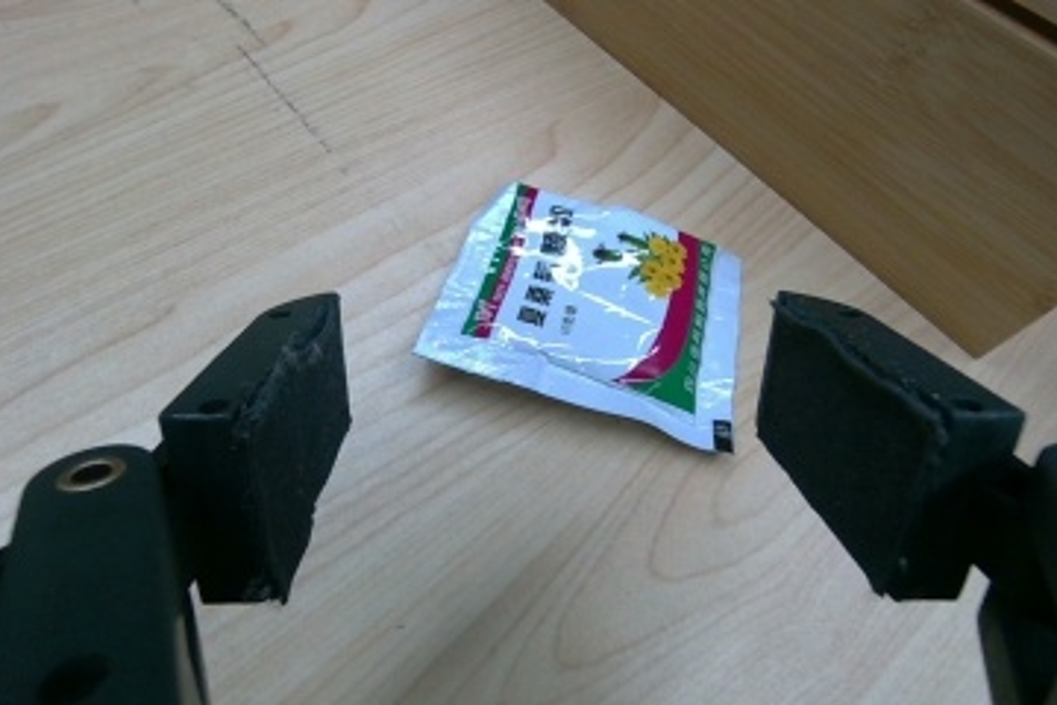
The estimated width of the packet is 8.1 centimeters.
